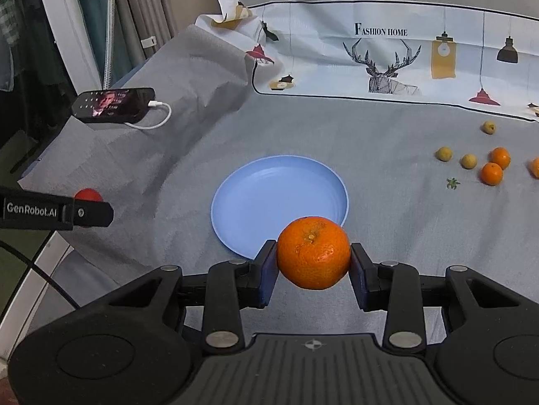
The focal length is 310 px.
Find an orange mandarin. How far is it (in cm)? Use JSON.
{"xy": [314, 253], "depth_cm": 12.3}
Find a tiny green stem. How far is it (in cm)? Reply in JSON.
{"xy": [453, 183], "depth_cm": 47.1}
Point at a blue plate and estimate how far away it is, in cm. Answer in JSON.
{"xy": [276, 188], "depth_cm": 48.3}
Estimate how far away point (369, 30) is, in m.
0.674
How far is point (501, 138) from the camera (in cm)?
53.8
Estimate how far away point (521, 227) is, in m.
0.392
